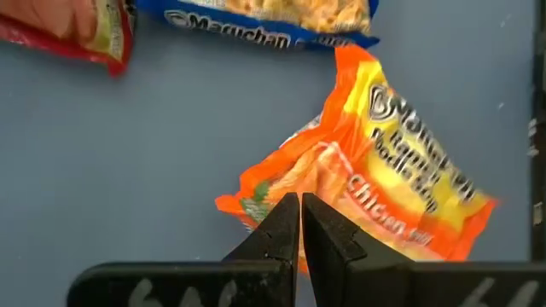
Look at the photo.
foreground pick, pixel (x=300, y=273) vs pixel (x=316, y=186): pixel (x=316, y=186)
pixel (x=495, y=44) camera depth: 0.222 m
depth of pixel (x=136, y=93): 0.143 m
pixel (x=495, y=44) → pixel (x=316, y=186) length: 0.212 m
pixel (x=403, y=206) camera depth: 0.145 m
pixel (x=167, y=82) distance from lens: 0.148 m
